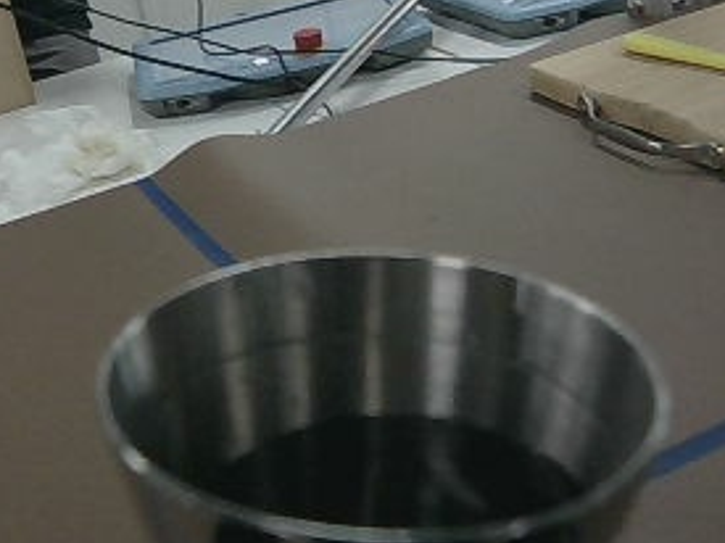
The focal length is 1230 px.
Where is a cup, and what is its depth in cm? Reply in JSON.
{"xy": [383, 452], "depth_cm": 13.0}
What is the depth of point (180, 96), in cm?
116.5
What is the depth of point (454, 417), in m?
0.128
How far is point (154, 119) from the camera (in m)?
1.181
